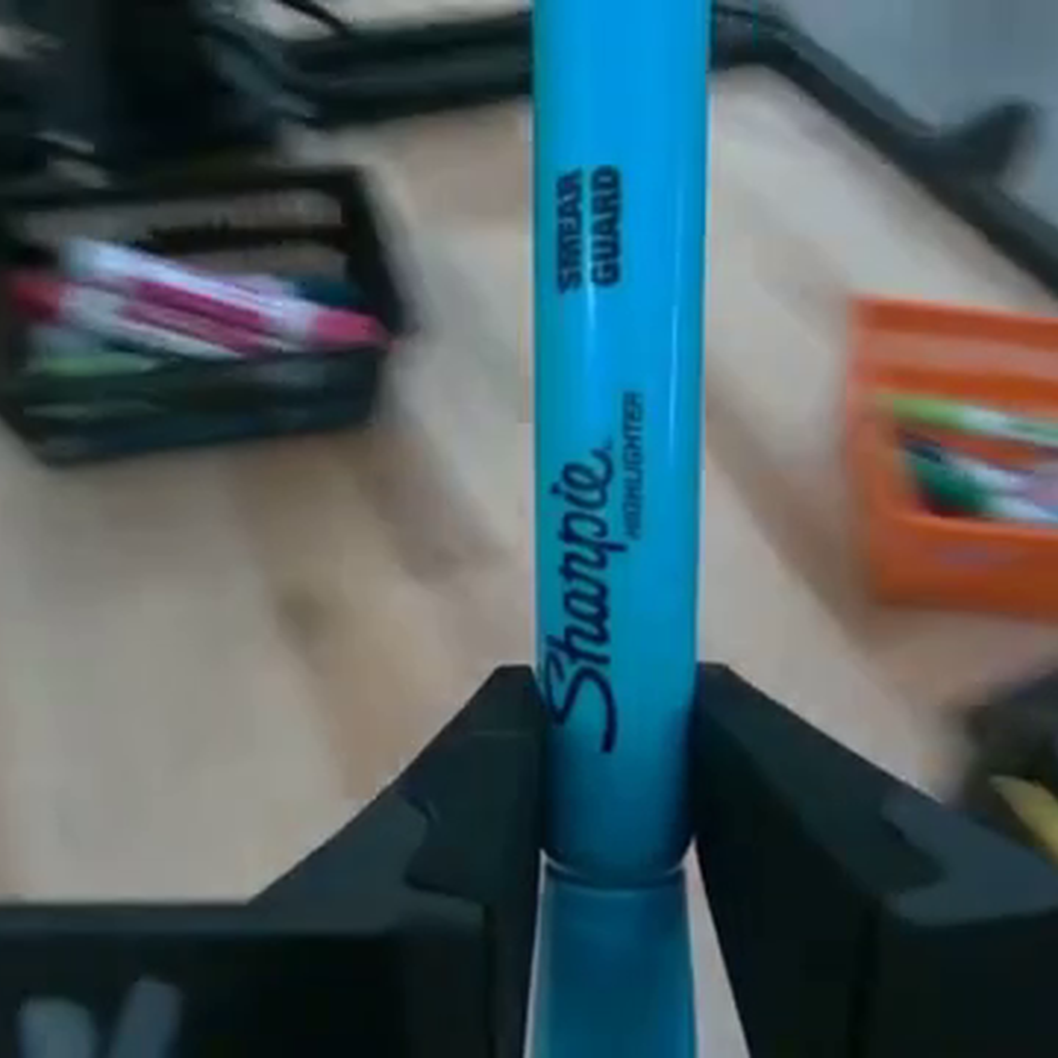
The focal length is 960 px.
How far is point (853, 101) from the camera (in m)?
0.55
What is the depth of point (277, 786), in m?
0.28
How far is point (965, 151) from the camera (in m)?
0.50
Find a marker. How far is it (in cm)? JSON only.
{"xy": [612, 412], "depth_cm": 8.8}
